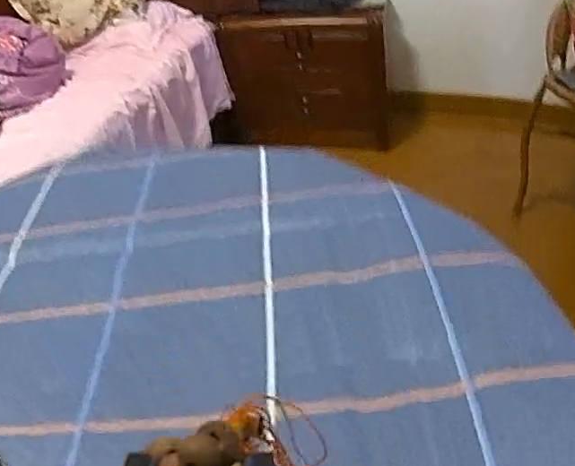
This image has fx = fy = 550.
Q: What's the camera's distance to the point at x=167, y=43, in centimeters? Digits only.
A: 154
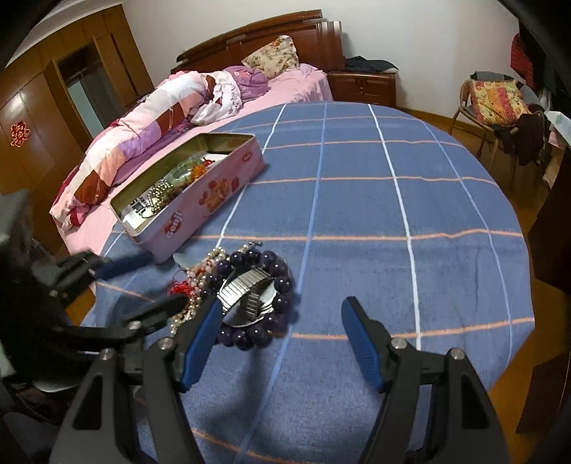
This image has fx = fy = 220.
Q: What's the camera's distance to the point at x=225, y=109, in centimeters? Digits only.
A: 92
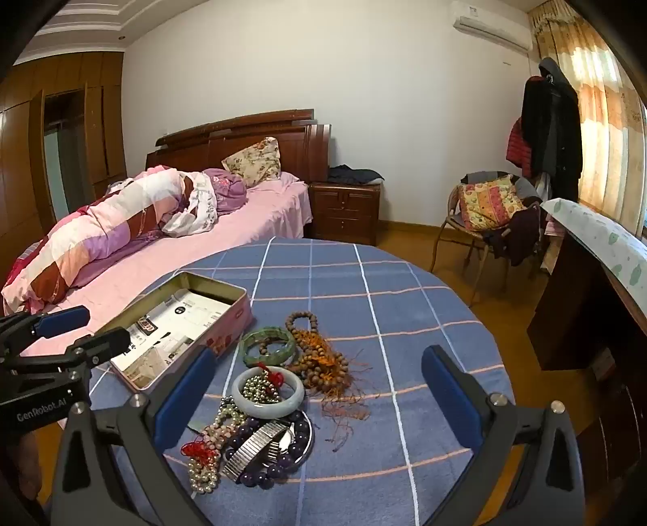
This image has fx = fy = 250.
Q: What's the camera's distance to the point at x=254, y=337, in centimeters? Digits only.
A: 30
